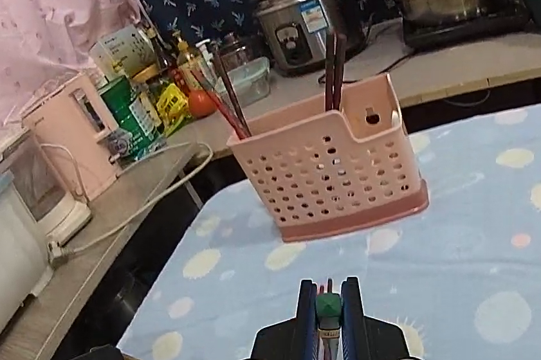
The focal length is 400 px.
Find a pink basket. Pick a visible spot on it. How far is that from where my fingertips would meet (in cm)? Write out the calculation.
Where the fingertips would meet: at (334, 304), depth ≈ 12.9 cm
Pink basket: at (326, 173), depth ≈ 42.0 cm
Ahead = object depth − fingertip depth = 42.0 − 12.9 = 29.1 cm
Right of the fingertips ≈ -0.6 cm
Down from the fingertips ≈ -5.9 cm
Straight-line distance = √(ahead² + right² + down²) = √(29.1² + (-0.6)² + (-5.9)²) = 29.7 cm
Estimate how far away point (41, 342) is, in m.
0.381
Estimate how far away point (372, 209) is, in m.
0.442
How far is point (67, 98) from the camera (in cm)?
67.8
